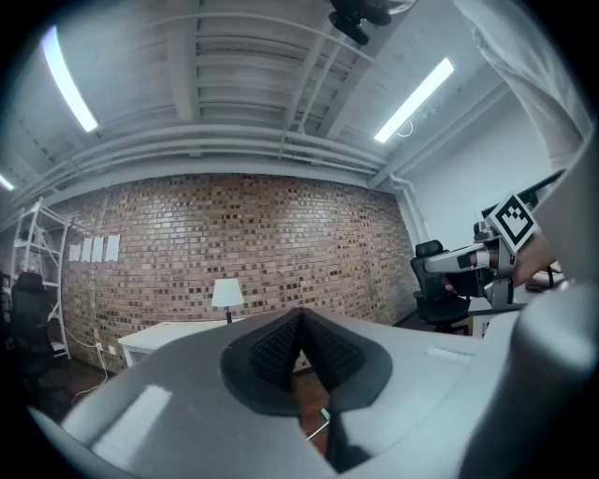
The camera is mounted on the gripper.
From the camera, how far is the point at (412, 219)? [cm] Roughly is fine. Digits only. -> 245
Which of the point at (240, 200) and the point at (209, 283) is at the front, depth-wise? -> point at (209, 283)
How far off is the point at (412, 219) from the point at (221, 260)? [cm] Roughly is fine. Digits only. -> 336
From the camera, how far is the point at (339, 215)? [cm] Roughly is fine. Digits only. -> 193
I'm trying to figure out if the point at (353, 299) or the point at (377, 251) is closer to the camera. Which? -> point at (353, 299)
